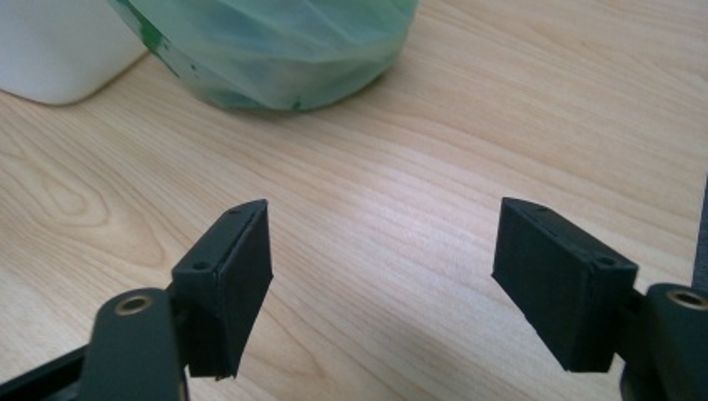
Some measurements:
Quick one: depth of the bag located at (276, 50)? A rough figure will do. The depth is 15cm.
Guess how far the spot at pixel (44, 159) is from the lens. A rough figure will do. It's about 18cm away.
Estimate how far from the lens the spot at pixel (167, 383) is. A rough figure will do. I'd say 5cm.
What's the range from the camera to the spot at pixel (663, 171)? A rough figure will do. 17cm, roughly.
Find the depth of the spot at pixel (24, 81). A rough figure will do. Close to 19cm.
Can you estimate how far the spot at pixel (44, 159) is from the spot at pixel (24, 81)? A rough figure will do. Roughly 5cm.
